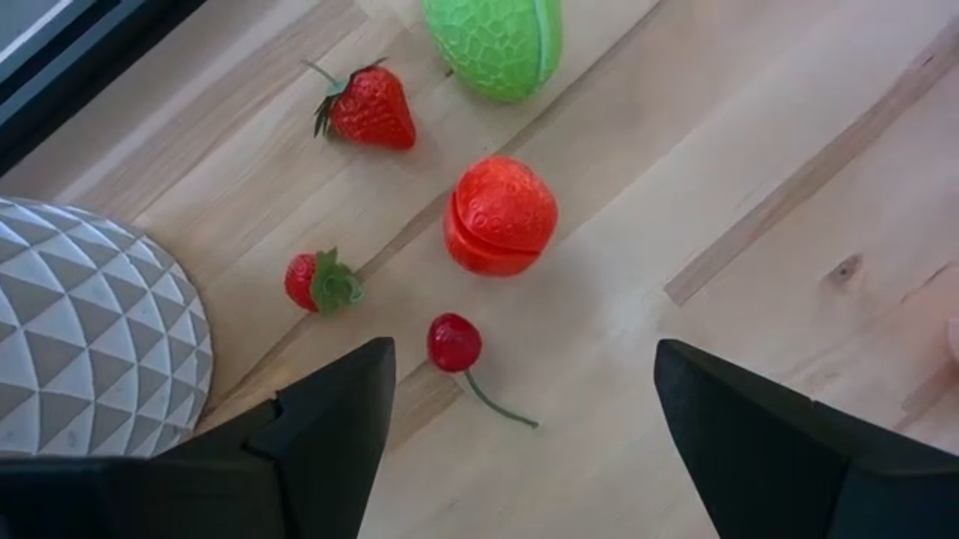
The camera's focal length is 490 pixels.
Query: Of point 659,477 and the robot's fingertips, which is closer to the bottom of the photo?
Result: point 659,477
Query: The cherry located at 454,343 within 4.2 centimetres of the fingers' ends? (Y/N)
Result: N
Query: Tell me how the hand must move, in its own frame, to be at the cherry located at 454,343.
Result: left: 2.2 centimetres; down: 3.7 centimetres; forward: 7.7 centimetres
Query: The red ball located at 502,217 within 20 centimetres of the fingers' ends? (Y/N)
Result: Y
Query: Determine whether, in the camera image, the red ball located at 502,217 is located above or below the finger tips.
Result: above
